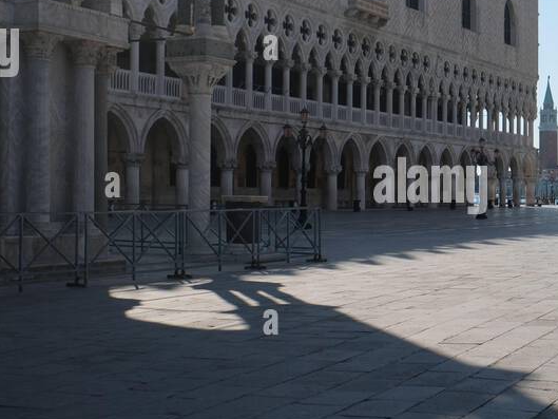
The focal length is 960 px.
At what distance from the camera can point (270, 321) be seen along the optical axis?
382 inches

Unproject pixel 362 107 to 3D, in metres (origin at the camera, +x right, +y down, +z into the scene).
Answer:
(4.56, -5.57, 52.51)

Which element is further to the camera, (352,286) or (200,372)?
(352,286)

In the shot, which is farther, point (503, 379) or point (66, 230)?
point (66, 230)

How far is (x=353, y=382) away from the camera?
22.3 ft

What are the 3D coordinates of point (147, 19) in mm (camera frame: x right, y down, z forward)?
(-4953, -7297, 38582)

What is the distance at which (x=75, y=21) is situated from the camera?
15.3m

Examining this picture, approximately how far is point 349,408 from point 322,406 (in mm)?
184

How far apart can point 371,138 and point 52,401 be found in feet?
156

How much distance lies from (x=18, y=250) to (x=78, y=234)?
100 cm

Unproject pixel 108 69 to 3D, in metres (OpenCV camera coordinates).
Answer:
(-2.80, -2.34, 16.85)

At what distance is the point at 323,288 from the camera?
13.1 meters

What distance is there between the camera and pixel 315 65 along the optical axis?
48.9 m

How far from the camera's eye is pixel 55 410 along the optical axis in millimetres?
6171

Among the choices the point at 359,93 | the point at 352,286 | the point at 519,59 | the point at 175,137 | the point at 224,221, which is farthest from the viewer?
the point at 519,59

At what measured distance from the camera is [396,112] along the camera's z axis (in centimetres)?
5719

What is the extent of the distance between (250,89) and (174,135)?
4678 millimetres

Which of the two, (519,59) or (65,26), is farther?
(519,59)

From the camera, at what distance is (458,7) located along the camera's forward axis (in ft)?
205

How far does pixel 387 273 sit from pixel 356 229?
15974 mm

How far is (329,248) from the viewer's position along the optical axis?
71.2 ft

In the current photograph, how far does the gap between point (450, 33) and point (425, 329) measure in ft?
180

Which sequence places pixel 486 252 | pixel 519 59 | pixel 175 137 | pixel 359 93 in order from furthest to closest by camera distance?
pixel 519 59, pixel 359 93, pixel 175 137, pixel 486 252
